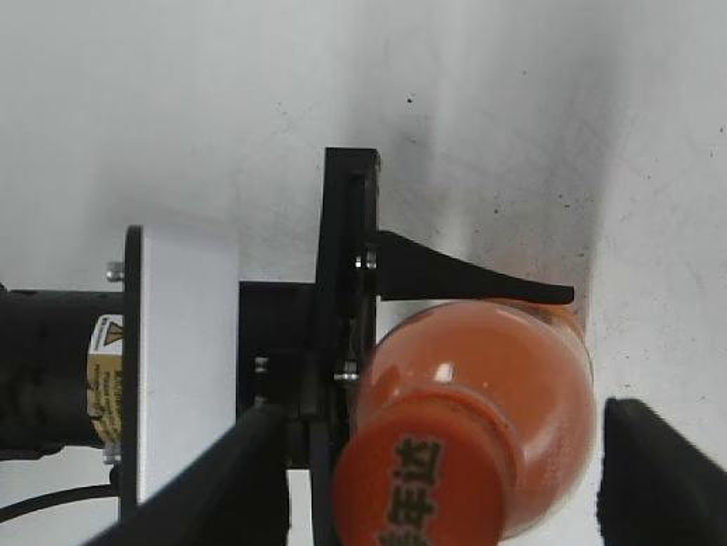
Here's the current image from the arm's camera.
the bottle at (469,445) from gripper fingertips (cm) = 1.6
